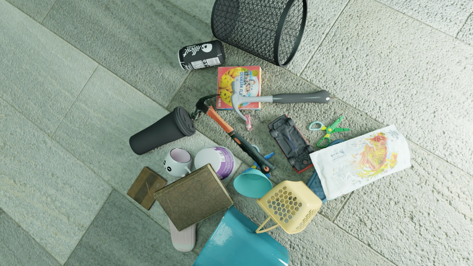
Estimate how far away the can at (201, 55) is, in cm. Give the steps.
Edges: (179, 60), (224, 50)
Real span across the view ≈ 15.6 cm
Apparent span = sqrt((224 - 179)^2 + (60 - 50)^2) = 46 px
Focal length ≈ 340 px
Depth = focal length * real span / apparent span = 340 * 15.6 / 46 = 115.3 cm
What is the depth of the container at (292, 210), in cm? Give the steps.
Edges: (256, 202), (322, 202)
Real span across the view ≈ 18.5 cm
Apparent span = 322 - 256 = 66 px
Depth = focal length * real span / apparent span = 340 * 18.5 / 66 = 95.3 cm
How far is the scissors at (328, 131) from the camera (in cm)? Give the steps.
Edges: (316, 145), (350, 129)
Real span across the view ≈ 11.7 cm
Apparent span = sqrt((350 - 316)^2 + (145 - 129)^2) = 38 px
Depth = focal length * real span / apparent span = 340 * 11.7 / 38 = 104.7 cm
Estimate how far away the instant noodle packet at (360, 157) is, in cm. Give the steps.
Edges: (318, 177), (407, 143)
Real span across the view ≈ 27.4 cm
Apparent span = sqrt((407 - 318)^2 + (177 - 143)^2) = 95 px
Depth = focal length * real span / apparent span = 340 * 27.4 / 95 = 98.1 cm
